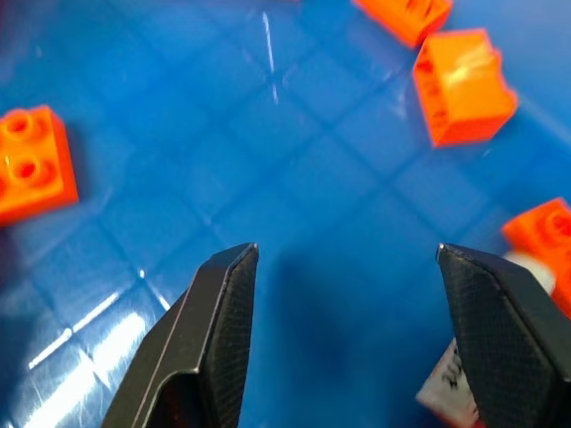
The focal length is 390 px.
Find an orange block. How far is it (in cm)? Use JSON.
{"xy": [467, 101], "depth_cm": 12.4}
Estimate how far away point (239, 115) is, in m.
0.14
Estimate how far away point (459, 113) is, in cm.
12.3
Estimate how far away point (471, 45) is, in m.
0.13
